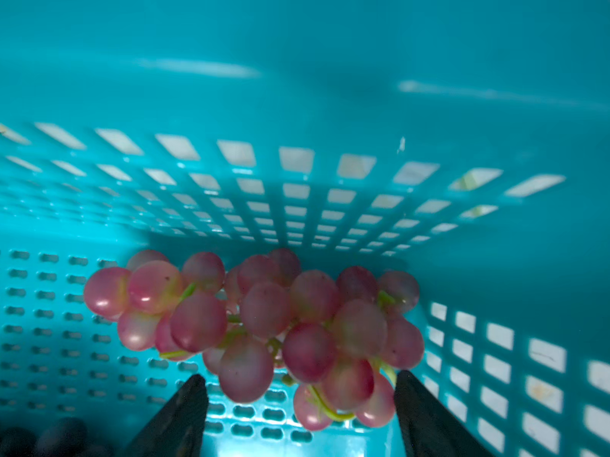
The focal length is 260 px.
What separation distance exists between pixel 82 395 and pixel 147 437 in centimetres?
9.8

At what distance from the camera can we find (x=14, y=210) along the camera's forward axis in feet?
0.37

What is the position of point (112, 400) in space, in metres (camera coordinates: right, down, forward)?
(-0.100, 0.083, 0.126)

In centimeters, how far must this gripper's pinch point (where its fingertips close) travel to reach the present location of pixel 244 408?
5.6

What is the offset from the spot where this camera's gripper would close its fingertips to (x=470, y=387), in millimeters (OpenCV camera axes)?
(69, 5, 9)

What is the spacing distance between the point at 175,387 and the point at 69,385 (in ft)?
0.18

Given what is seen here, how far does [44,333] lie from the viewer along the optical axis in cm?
12.5

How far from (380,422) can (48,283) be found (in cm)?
16.8

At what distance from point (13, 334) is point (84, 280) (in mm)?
45

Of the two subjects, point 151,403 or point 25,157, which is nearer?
point 25,157

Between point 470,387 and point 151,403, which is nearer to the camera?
point 470,387

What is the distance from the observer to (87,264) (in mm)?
126

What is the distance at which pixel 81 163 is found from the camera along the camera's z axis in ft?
0.21

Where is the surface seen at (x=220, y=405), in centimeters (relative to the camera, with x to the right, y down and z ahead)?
(-4.3, 8.5, 12.8)

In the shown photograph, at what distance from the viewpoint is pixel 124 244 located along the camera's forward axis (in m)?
0.13

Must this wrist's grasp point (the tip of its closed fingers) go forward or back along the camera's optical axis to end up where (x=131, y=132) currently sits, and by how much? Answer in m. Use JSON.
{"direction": "back", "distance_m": 0.044}

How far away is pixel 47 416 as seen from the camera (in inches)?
4.87

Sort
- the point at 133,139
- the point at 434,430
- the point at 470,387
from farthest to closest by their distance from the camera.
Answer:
the point at 470,387, the point at 434,430, the point at 133,139

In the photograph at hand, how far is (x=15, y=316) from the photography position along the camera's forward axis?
0.12 m

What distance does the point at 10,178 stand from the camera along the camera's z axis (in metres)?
0.08

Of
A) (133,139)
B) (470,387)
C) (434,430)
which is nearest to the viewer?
(133,139)

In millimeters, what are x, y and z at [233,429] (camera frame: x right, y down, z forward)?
(-37, 97, 129)

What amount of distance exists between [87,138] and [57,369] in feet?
0.46

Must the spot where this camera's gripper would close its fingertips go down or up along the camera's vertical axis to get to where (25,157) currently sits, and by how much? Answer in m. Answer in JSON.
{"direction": "up", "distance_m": 0.070}

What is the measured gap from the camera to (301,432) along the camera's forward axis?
130 mm

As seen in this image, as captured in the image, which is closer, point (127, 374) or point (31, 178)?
point (31, 178)

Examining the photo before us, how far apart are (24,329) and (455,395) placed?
0.21 meters
